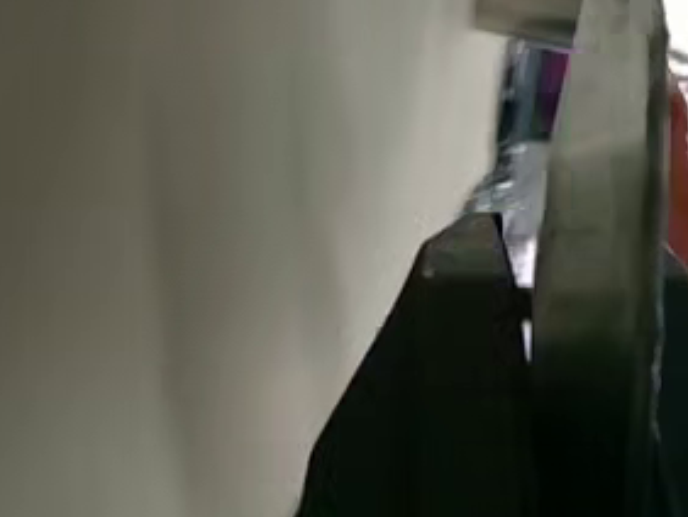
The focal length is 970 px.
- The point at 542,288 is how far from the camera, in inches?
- 3 inches
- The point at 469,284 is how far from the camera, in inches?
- 3 inches
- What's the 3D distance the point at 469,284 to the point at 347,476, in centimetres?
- 2 centimetres
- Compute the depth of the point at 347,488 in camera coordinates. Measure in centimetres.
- 6 centimetres
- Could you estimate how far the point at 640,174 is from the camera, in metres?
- 0.06 metres
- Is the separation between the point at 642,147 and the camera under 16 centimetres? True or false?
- True
